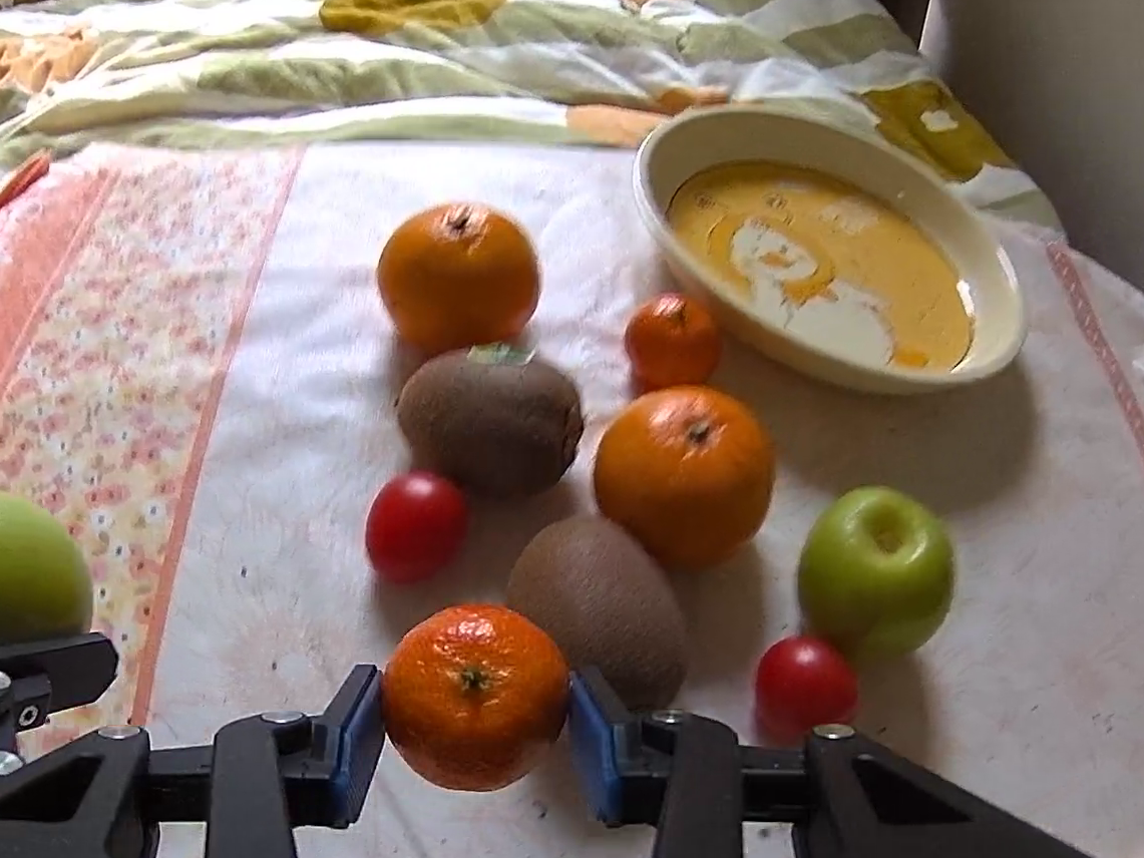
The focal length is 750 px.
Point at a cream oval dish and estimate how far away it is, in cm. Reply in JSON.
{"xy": [991, 272], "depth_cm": 29.4}
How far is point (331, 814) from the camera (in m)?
0.097
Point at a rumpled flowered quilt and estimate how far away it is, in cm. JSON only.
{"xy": [220, 41], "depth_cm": 79.3}
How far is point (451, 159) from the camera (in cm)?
36.6
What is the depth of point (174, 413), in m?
0.277
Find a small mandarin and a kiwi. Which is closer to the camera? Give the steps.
Small mandarin: pixel (475, 693), depth ≈ 12.7 cm
Kiwi: pixel (600, 608), depth ≈ 19.8 cm
Depths: 12.7 < 19.8
Answer: small mandarin
